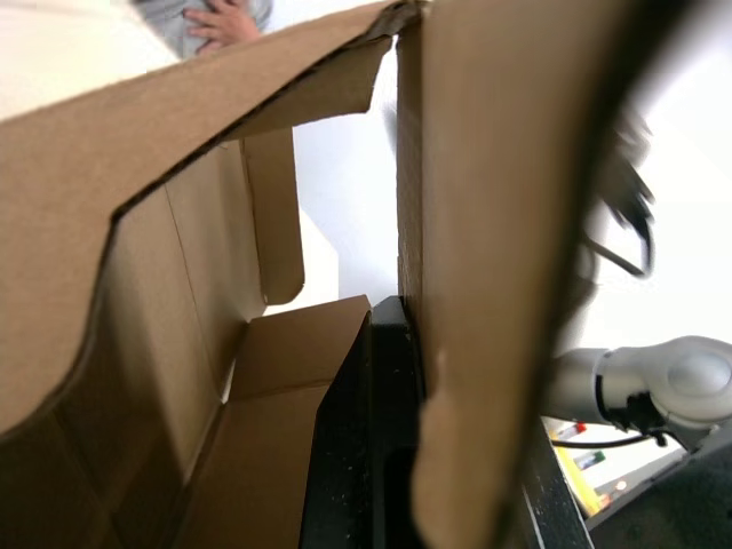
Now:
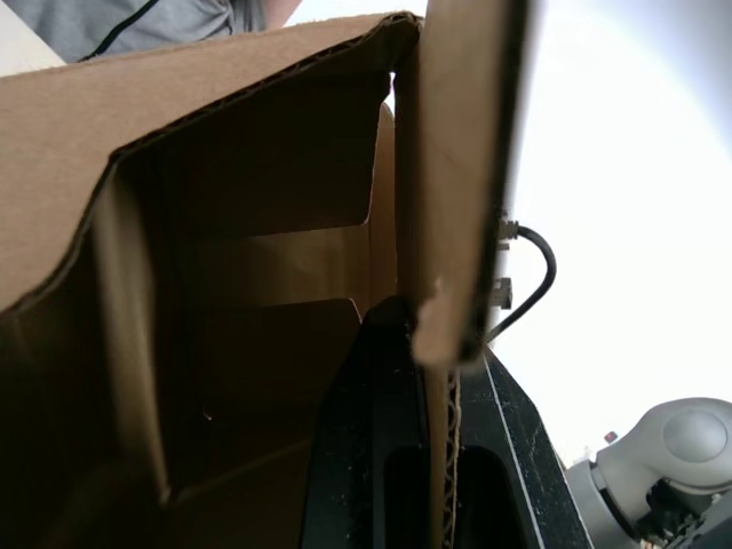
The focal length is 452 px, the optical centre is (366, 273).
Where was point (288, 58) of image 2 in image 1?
on the gripper
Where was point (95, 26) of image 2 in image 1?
out of view
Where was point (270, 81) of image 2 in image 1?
on the gripper
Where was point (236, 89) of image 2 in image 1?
on the gripper
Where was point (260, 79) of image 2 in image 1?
on the gripper
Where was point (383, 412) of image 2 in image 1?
on the gripper
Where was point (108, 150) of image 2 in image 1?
on the gripper
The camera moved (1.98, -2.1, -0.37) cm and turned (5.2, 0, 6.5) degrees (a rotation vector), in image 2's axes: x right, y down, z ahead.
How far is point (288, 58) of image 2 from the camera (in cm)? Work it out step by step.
Match in image 1: it moves with the camera, so can't triangulate
Depth by eye ≈ 5.4 cm
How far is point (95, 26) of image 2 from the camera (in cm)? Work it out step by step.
Match in image 1: out of view, so can't triangulate
Depth by eye ≈ 66.0 cm
